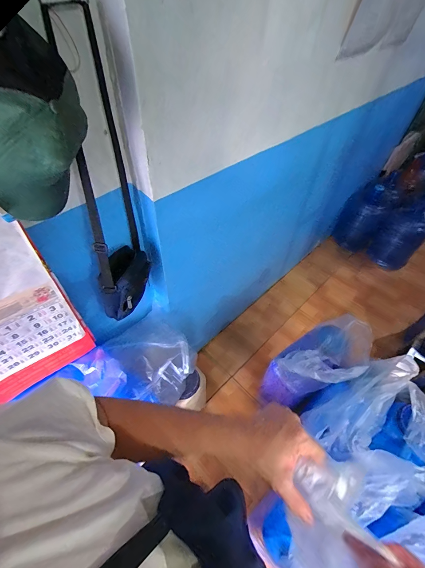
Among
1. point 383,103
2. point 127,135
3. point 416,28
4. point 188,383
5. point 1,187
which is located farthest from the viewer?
point 383,103

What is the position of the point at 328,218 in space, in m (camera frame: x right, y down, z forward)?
(0.708, -0.397, 1.658)

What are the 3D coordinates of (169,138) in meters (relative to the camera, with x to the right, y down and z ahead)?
(-0.087, -0.297, 0.555)

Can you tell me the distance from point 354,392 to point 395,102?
139.5cm

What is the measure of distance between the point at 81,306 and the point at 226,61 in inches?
26.83

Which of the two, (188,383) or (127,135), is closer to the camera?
(127,135)

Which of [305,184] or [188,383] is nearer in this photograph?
[188,383]

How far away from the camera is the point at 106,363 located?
0.793 meters

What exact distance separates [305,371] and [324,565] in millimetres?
545

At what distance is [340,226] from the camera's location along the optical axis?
6.016ft

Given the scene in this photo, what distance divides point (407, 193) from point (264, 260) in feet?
4.004

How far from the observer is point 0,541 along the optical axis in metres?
0.146

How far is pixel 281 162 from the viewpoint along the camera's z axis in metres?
0.952

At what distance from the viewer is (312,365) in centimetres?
86.9

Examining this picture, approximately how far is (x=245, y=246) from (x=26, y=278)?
751mm

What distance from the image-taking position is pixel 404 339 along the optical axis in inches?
57.59

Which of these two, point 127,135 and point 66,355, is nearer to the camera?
point 127,135

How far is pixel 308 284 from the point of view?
5.635 feet

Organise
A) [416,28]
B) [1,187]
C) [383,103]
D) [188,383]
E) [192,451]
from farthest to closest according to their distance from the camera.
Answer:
[383,103] → [416,28] → [188,383] → [1,187] → [192,451]

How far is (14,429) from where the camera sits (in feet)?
0.613

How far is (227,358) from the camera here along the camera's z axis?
1.422 m

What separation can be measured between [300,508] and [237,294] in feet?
3.349

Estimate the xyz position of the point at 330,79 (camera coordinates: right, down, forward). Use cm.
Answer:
(37.4, -64.4, 85.2)
